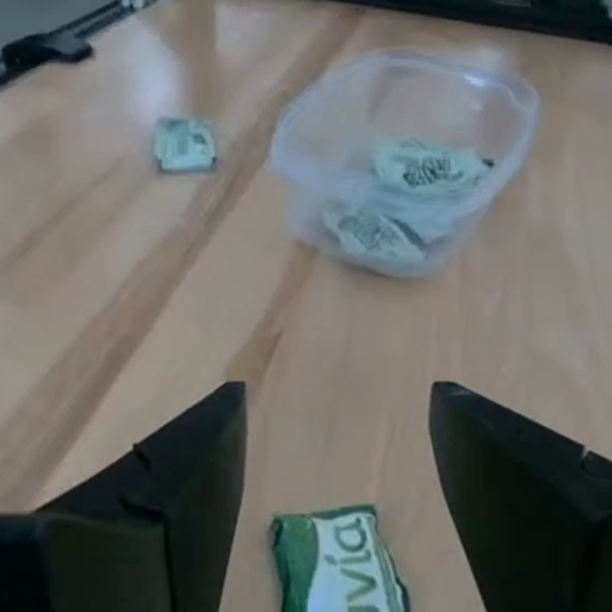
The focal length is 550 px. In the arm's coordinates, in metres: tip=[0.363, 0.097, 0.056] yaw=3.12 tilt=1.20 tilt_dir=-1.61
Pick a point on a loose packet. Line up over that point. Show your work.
Loose packet: pixel (330, 561)
Where the gripper would land: (312, 532)
Error right in the picture ≈ 0.004 m
Error up in the picture ≈ -0.008 m
Picture right, in the arm's axes = (cos(yaw), sin(yaw)) = (cos(3.12), sin(3.12)) = (-1.000, 0.022)
Picture up, in the arm's axes = (-sin(yaw), cos(yaw)) = (-0.022, -1.000)
Move = error right × picture right + error up × picture up = 0.004 × (-1.000, 0.022) + (-0.008) × (-0.022, -1.000) = (-0.004, 0.008) m
Goal = tip + move = (0.363, 0.097) + (-0.004, 0.008) = (0.359, 0.105) m
Distance to move = √((-0.004)² + 0.008²) = 0.009 m
Lined up to begin with (within 0.02 m)? 0.009 < 0.02, so yes
